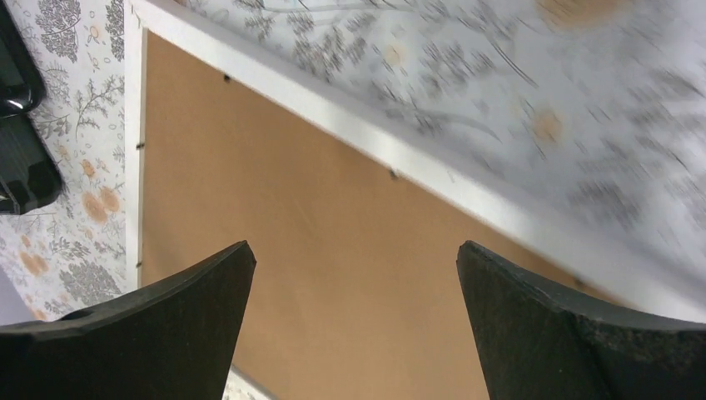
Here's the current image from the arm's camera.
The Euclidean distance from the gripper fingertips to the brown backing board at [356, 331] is 0.159 m.
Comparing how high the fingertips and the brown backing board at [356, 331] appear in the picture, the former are higher.
